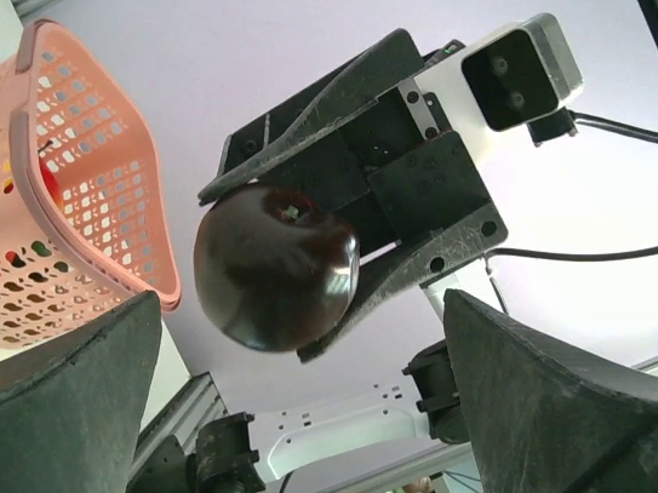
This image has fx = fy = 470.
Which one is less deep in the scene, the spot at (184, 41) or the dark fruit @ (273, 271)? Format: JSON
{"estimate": "dark fruit @ (273, 271)"}
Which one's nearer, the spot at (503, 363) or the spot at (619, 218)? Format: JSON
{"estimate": "spot at (503, 363)"}
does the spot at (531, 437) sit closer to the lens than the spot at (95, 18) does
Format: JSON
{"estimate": true}
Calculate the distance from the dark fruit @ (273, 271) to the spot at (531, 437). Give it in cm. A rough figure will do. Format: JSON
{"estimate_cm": 9}
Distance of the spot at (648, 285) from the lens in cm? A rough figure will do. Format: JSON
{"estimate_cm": 81}
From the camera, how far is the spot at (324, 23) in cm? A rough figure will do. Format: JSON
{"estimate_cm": 80}
